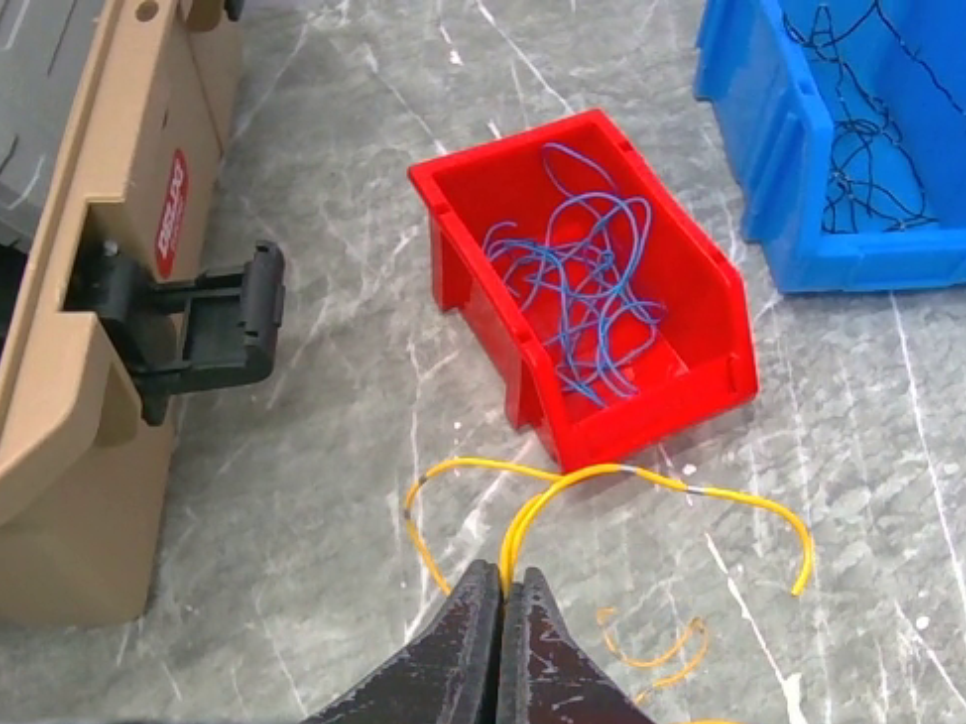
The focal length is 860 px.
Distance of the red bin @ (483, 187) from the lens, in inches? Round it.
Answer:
It's about 19 inches away.
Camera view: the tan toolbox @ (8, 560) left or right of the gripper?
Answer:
Left.
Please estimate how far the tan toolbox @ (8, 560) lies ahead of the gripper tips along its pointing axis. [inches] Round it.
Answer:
4 inches more.
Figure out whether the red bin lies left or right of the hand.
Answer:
Should be left.
